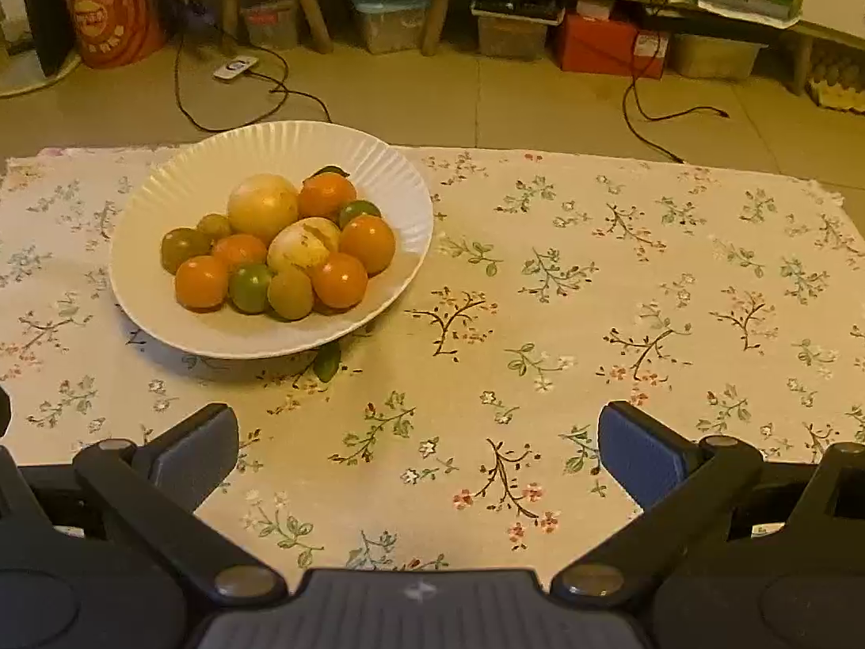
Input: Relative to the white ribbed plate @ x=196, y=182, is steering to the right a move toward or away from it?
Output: away from
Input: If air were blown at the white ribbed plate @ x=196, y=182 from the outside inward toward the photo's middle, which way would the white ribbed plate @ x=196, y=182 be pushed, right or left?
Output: right
